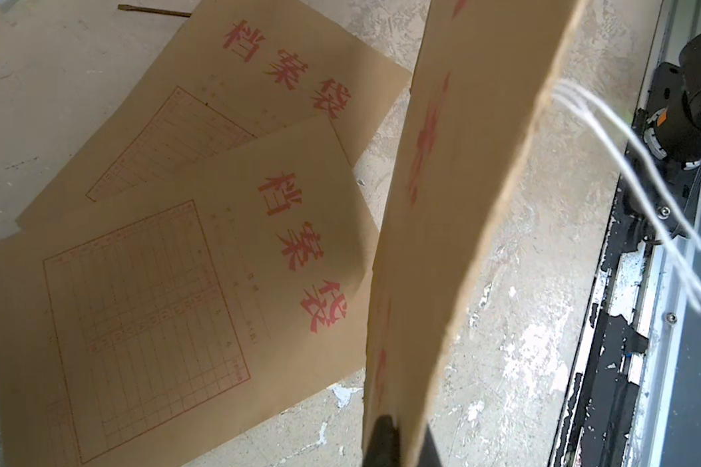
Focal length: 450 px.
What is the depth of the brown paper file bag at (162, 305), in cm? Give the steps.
True span ≈ 23.5 cm
Opposite edges: (116, 196), (220, 443)
Span in pixels = √((220 − 116)² + (443 − 196)²) = 268 px
Distance from the camera = focal length × true span ÷ span in pixels = 450 × 23.5 ÷ 268 = 39.5 cm
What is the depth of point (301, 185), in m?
0.448
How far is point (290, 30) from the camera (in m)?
0.500
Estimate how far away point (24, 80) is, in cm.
47.8
